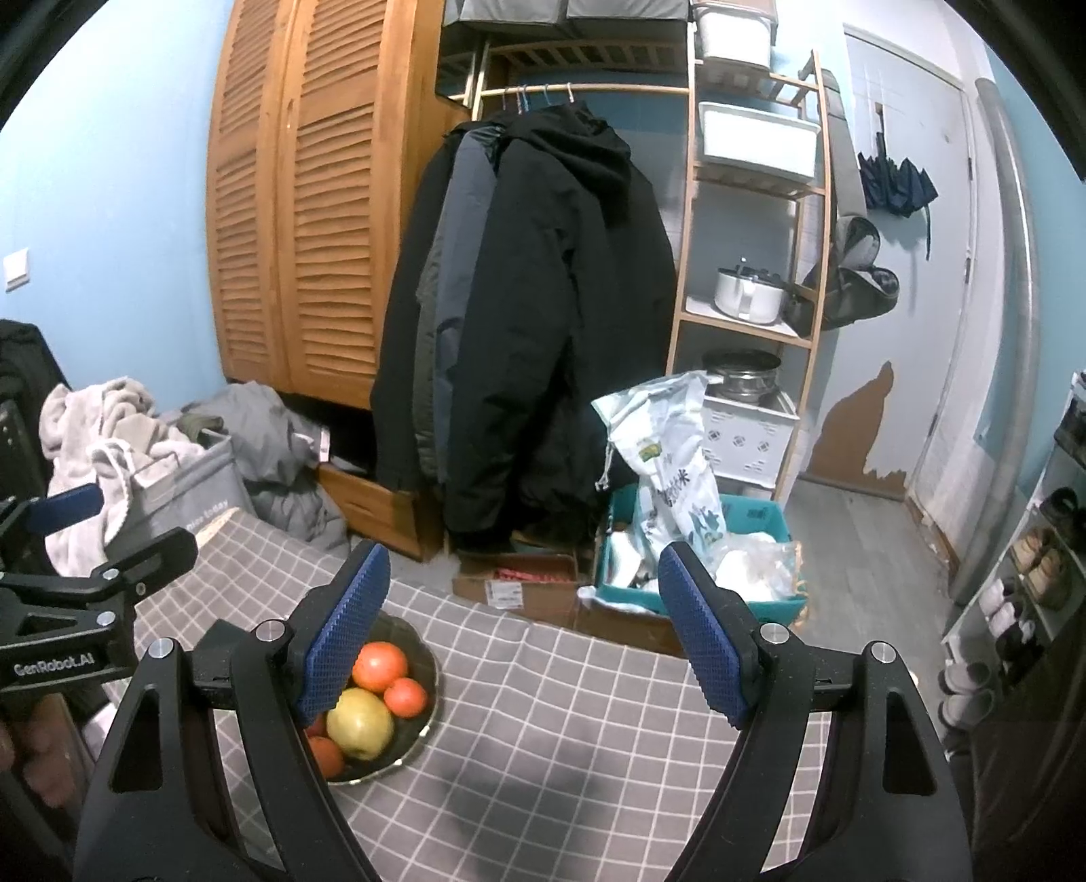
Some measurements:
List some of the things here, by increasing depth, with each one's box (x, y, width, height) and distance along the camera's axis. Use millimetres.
1. dark fruit bowl: [328, 611, 113, 174], 329 mm
2. white storage bin: [698, 102, 123, 81], 497 mm
3. gray storage basket: [107, 432, 148, 127], 547 mm
4. white plastic bag: [715, 533, 86, 69], 583 mm
5. cardboard box: [575, 604, 111, 53], 601 mm
6. wooden wardrobe: [207, 0, 262, 557], 608 mm
7. white plastic bag: [593, 371, 133, 202], 615 mm
8. black jacket: [445, 102, 231, 431], 632 mm
9. white rice cooker: [715, 261, 70, 64], 693 mm
10. white storage bin: [703, 391, 96, 98], 746 mm
11. teal plastic basket: [596, 485, 211, 141], 750 mm
12. black jacket: [371, 123, 110, 368], 786 mm
13. cardboard box: [453, 554, 126, 74], 831 mm

